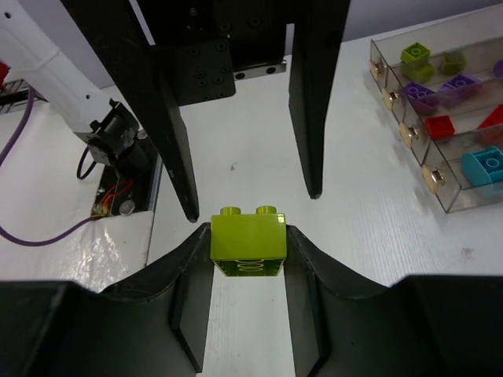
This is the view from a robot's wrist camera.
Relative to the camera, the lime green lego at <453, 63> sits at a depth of 50 cm.
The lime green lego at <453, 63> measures 4 cm across.
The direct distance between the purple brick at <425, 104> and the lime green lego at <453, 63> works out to 12 cm.
